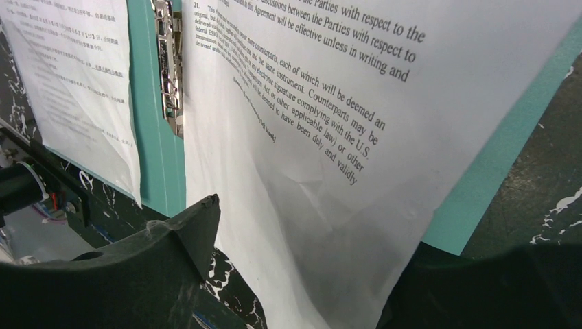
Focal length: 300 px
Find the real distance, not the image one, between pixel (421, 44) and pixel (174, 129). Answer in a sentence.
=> It's about 0.195 meters.
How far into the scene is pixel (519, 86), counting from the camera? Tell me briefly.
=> About 0.130 meters.
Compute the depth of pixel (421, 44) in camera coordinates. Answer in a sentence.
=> It's roughly 0.134 meters from the lens.
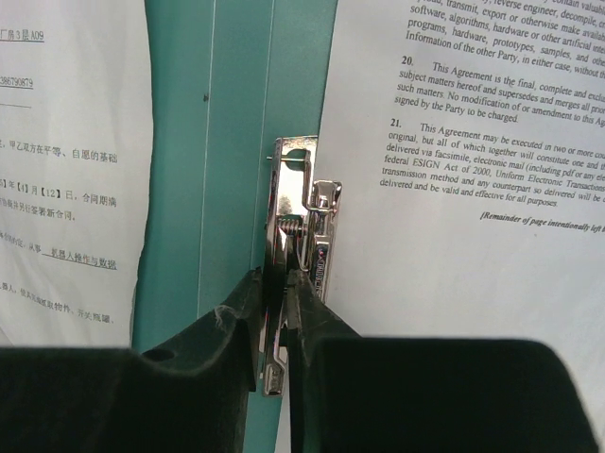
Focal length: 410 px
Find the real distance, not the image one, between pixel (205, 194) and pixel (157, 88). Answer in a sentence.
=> It's about 0.045 meters.
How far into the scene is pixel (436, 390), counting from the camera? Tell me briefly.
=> About 0.031 meters.
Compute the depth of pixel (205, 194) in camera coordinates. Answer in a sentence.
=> It's roughly 0.166 meters from the lens.
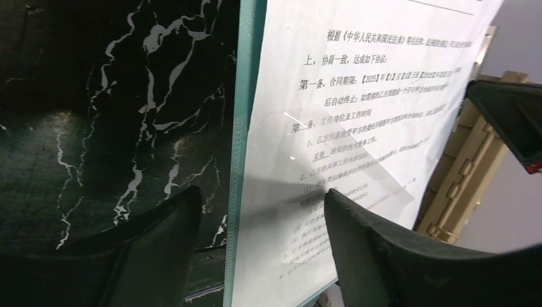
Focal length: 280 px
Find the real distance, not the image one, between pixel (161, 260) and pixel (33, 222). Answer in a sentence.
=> It's about 0.146 meters.
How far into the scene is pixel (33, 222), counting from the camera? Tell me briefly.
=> About 0.177 meters.
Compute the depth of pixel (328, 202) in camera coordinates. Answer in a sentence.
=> It's roughly 0.132 meters from the lens.
